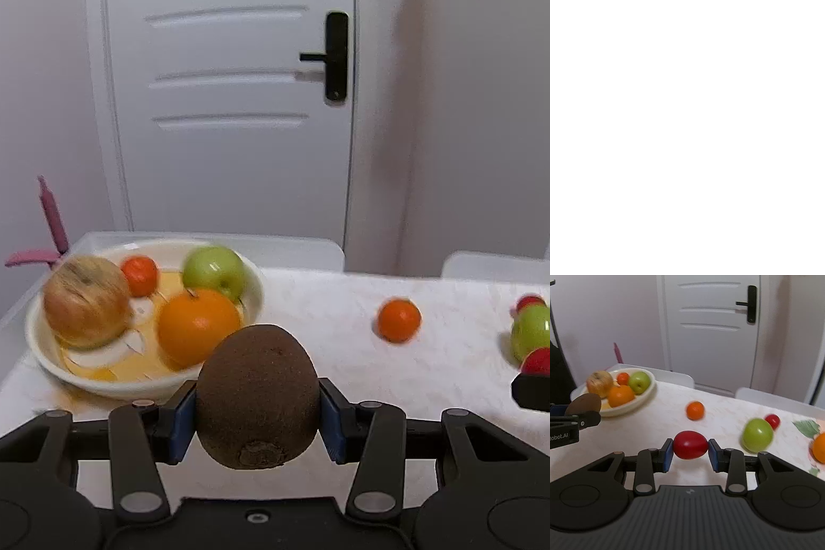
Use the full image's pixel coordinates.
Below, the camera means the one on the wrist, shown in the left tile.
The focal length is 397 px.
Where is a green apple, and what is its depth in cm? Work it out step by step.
Pixel: (214, 270)
Edge pixels: (184, 262), (247, 281)
Size in the image = √((247 - 184)² + (281 - 262)²) = 66 px
True size ≈ 5.5 cm
Distance from the camera = focal length · true size / size in the image = 397 · 5.5 / 66 = 33.1 cm
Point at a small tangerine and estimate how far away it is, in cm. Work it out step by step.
Pixel: (139, 275)
Edge pixels: (134, 255), (150, 295)
Size in the image = √((150 - 134)² + (295 - 255)²) = 43 px
True size ≈ 3.9 cm
Distance from the camera = focal length · true size / size in the image = 397 · 3.9 / 43 = 36.0 cm
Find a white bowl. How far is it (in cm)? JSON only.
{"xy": [258, 297], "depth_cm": 31.8}
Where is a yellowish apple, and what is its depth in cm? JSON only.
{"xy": [86, 302], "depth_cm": 26.3}
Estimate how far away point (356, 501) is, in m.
0.061
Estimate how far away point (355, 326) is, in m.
0.328
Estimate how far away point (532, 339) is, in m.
0.256
